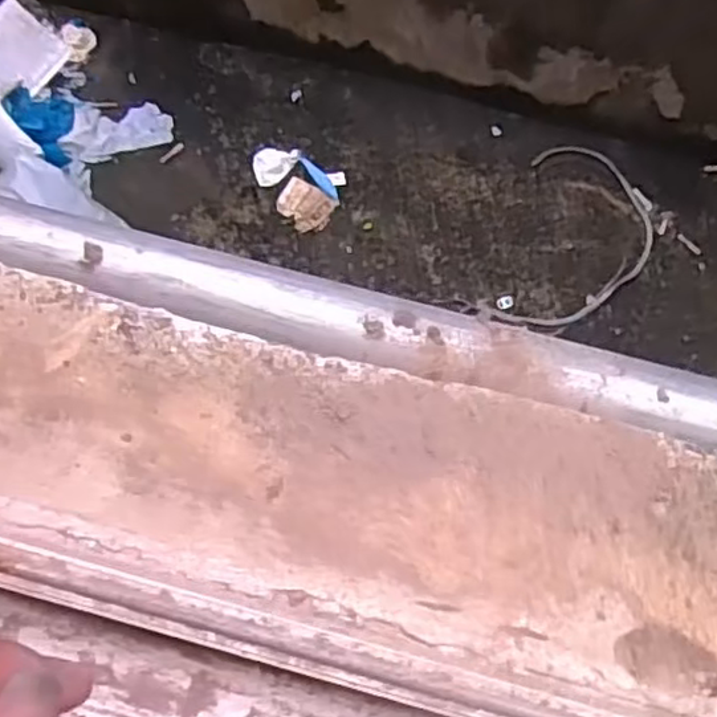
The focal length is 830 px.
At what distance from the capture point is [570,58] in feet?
4.195

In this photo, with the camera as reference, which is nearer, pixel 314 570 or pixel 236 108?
pixel 314 570

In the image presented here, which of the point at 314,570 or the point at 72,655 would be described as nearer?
the point at 72,655

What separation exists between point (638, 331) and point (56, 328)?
1.153m

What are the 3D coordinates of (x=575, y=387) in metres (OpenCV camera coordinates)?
(0.143, 0.019, 0.542)

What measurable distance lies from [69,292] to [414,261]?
3.483 ft

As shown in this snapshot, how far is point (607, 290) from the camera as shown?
1.325 m

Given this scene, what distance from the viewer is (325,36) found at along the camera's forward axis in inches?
53.68

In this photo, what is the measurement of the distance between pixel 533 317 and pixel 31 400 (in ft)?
3.633

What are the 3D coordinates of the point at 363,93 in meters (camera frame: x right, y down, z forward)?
(0.009, -0.456, 1.413)

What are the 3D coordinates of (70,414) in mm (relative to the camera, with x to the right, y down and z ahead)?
(-95, 18, 276)

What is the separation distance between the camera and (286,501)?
265mm

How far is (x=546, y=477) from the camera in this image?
0.276 metres

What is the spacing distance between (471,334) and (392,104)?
0.959 meters

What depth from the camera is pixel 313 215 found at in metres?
1.349

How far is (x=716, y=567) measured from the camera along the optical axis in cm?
26.5

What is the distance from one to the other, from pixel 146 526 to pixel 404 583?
0.081 meters

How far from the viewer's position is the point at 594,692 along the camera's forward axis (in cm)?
24.0

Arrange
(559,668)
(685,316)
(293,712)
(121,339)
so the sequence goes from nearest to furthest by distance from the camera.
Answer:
1. (293,712)
2. (559,668)
3. (121,339)
4. (685,316)

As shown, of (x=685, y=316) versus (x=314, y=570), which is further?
(x=685, y=316)

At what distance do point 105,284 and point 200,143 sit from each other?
897 millimetres

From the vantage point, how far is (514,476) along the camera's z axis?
0.904 ft

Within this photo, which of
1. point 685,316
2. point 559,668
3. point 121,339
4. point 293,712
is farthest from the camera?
point 685,316
